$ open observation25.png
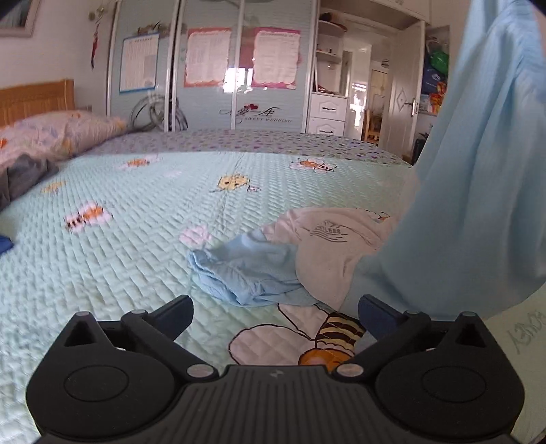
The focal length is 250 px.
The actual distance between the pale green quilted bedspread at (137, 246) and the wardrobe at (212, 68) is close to 2.31 meters.
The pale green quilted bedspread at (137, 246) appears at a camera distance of 0.32 meters.
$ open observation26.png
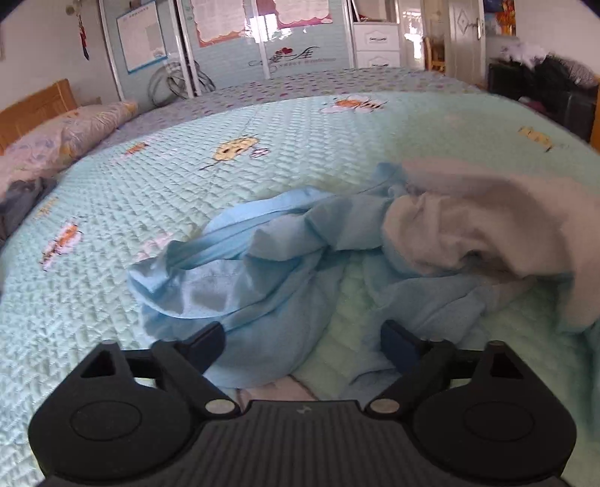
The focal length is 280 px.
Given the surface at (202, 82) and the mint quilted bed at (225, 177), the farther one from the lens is the surface at (202, 82).
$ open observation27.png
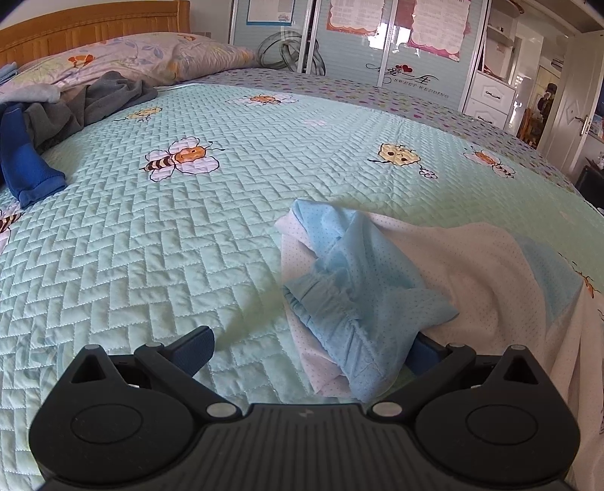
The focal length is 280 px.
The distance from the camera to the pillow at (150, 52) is 0.73 meters.
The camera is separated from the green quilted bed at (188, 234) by 0.22 meters.
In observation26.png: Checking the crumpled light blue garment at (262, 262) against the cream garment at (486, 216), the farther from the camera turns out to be the crumpled light blue garment.
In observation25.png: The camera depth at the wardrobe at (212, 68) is 1.97 meters.
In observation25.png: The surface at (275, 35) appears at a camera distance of 1.83 meters.
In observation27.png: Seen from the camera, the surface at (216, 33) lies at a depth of 1.72 meters.
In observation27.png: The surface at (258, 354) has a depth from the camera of 0.15 meters.
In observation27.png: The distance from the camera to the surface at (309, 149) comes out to 0.38 meters.
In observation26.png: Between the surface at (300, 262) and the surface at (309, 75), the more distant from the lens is the surface at (309, 75).
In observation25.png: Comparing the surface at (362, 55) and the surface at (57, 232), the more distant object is the surface at (362, 55).
